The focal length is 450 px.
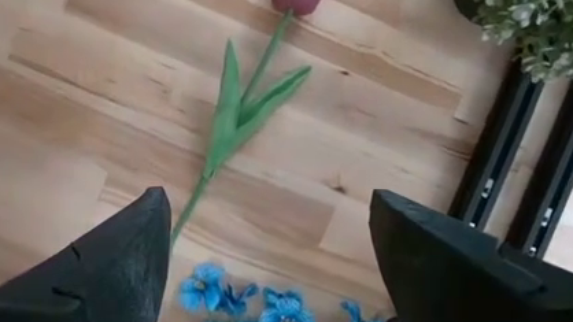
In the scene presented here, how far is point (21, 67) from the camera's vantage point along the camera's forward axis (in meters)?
0.292

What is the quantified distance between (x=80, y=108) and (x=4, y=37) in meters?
0.073

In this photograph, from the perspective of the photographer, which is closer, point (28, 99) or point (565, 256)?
point (28, 99)

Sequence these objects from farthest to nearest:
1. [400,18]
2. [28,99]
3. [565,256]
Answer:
[565,256] > [400,18] > [28,99]

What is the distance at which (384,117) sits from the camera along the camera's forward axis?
0.358m

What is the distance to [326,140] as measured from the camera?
0.349 metres

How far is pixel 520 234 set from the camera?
0.381 meters

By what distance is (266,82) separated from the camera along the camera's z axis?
332 mm

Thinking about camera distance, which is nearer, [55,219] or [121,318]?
[121,318]

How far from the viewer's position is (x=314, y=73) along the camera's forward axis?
0.340 meters

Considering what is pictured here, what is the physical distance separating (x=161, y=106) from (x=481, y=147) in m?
0.256

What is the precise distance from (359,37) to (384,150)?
0.090m

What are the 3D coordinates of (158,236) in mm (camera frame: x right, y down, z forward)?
(-26, 15, 89)

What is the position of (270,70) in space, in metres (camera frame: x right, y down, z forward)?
(-0.012, -0.069, 0.332)

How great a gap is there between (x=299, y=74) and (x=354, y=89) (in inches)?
1.79

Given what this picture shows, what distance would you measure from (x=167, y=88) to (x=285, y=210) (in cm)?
13.0

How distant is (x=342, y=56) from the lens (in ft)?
1.127

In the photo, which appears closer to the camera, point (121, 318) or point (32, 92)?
point (121, 318)

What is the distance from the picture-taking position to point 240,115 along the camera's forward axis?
331 millimetres

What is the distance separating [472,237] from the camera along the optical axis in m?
0.082

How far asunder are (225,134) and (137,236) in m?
0.252

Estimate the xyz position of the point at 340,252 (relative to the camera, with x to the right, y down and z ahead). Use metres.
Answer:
(0.042, 0.072, 0.363)

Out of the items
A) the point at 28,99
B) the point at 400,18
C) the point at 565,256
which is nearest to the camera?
the point at 28,99
